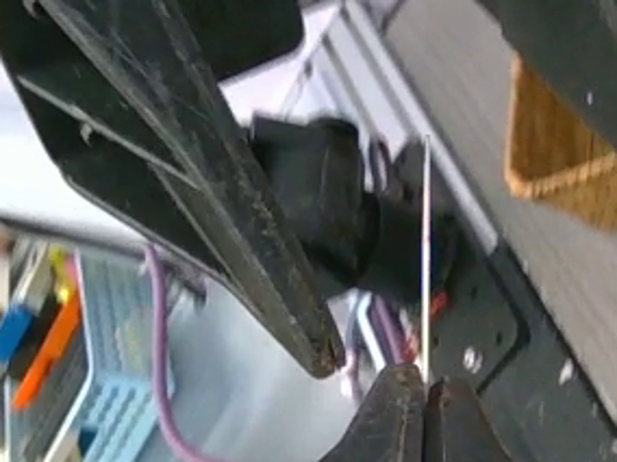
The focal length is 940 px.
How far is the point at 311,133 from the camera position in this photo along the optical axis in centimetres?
50.6

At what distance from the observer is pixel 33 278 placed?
0.92 metres

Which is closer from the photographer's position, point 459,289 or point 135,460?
point 459,289

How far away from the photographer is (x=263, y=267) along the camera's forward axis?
0.15 metres

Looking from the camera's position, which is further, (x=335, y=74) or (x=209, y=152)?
(x=335, y=74)

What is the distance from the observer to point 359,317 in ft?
2.02

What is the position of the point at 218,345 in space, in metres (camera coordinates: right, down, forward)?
(-0.076, 0.101, 0.835)

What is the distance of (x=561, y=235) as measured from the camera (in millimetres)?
499

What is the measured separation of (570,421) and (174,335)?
537 mm

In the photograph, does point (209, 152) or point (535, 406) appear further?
point (535, 406)

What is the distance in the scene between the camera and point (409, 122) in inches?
26.30

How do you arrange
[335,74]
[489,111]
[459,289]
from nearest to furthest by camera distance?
[459,289] → [489,111] → [335,74]

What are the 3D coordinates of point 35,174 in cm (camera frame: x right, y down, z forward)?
(-13.0, -2.7, 48.1)

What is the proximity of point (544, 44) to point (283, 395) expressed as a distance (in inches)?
21.55

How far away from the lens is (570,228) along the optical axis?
493mm

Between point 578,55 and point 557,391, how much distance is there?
1.044 ft

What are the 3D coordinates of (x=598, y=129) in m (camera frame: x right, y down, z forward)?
(0.058, -0.021, 0.183)

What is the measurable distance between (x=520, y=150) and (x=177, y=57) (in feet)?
1.10

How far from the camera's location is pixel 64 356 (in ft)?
2.92

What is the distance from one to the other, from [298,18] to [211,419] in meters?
0.64

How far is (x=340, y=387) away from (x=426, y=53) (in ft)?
0.80

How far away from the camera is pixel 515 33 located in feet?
0.65

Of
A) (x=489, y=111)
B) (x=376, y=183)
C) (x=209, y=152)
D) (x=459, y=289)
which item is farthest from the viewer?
(x=376, y=183)
